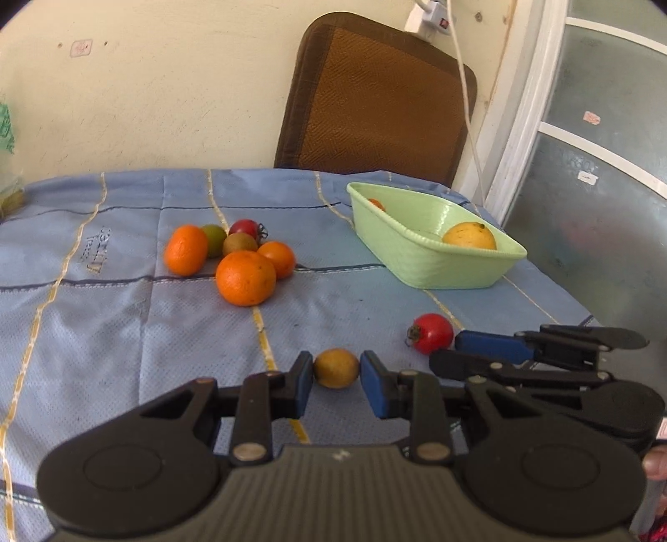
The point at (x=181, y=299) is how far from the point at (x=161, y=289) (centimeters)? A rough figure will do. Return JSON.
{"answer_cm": 2}

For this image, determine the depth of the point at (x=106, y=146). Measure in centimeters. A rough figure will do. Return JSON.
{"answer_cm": 30}

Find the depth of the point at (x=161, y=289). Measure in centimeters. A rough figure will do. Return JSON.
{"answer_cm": 19}

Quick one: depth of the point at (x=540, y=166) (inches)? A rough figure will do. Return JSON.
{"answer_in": 19}

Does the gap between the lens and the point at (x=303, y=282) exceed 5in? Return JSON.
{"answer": true}

